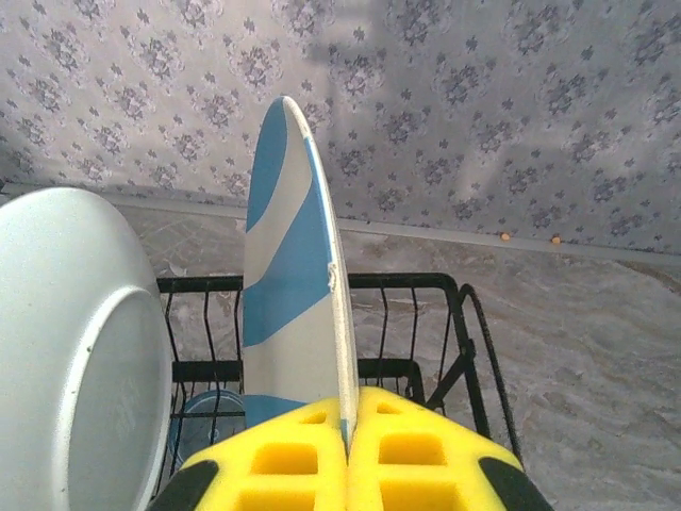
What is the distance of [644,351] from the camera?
524 millimetres

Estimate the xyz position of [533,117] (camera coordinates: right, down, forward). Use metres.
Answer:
(0.224, -0.162, 0.482)

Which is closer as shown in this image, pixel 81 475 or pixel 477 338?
pixel 81 475

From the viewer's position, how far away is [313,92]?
0.490 metres

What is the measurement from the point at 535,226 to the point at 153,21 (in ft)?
1.865

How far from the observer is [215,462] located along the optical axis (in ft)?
0.206

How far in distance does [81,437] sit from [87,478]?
1.8 cm

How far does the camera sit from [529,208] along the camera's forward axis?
59.8cm

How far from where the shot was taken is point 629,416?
477 millimetres

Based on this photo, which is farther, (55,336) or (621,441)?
(621,441)

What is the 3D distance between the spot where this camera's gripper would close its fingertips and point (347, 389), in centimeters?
2.1

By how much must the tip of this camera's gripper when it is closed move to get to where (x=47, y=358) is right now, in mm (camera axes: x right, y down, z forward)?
(-96, -2, 39)

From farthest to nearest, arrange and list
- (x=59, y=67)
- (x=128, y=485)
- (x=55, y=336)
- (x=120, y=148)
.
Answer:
(x=120, y=148) → (x=59, y=67) → (x=128, y=485) → (x=55, y=336)

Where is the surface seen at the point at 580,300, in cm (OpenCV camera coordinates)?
(32.7, 6.1, 56.6)

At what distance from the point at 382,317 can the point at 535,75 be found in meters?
0.332

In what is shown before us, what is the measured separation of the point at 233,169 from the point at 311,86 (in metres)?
0.187

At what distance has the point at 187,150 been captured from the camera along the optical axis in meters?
0.589

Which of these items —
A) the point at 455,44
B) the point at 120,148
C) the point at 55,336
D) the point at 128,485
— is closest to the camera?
the point at 55,336

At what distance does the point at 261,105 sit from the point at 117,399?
42.0 cm

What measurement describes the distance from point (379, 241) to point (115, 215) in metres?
0.453

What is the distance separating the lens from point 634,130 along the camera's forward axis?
1.571 ft

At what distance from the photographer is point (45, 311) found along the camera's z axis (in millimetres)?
135

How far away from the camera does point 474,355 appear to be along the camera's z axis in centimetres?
26.0

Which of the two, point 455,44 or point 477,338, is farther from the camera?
point 477,338

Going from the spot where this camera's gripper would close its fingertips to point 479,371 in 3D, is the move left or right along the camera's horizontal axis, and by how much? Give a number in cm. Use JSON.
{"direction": "right", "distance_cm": 16.6}

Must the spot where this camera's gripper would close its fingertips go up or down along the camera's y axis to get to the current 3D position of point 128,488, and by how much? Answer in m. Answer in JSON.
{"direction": "down", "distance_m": 0.070}

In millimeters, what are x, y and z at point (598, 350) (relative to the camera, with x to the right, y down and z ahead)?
(326, 121, 524)
